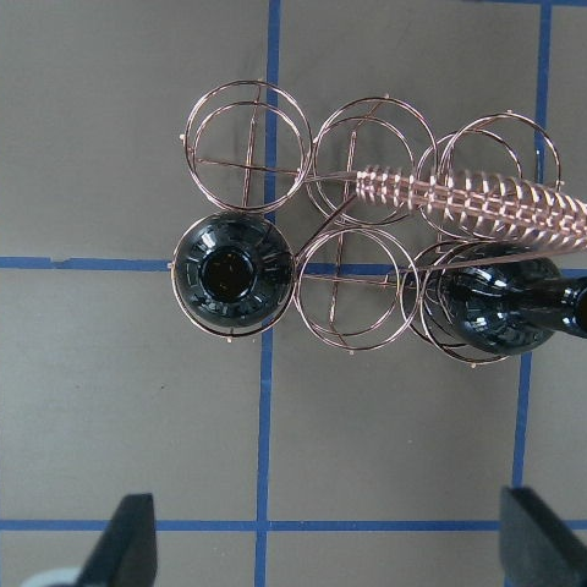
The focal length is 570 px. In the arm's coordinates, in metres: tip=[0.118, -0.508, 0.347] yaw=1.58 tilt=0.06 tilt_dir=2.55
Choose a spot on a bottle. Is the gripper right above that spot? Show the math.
Bottle: pixel (234, 262)
Spot straight below the gripper: (283, 342)
Error right in the picture ~ -0.028 m
Error up in the picture ~ 0.069 m
Picture right, in the arm's axes = (cos(yaw), sin(yaw)) = (cos(1.58), sin(1.58)) = (-0.009, 1.000)
Picture up, in the arm's axes = (-sin(yaw), cos(yaw)) = (-1.000, -0.009)
Move = error right * picture right + error up * picture up = -0.028 * (-0.009, 1.000) + 0.069 * (-1.000, -0.009) = (-0.069, -0.029) m
Goal = tip + move = (0.118, -0.508) + (-0.069, -0.029) = (0.049, -0.537) m
Length of the move = sqrt((-0.069)**2 + (-0.029)**2) = 0.075 m
Lined up (within 0.02 m)? 0.075 >= 0.02, so no
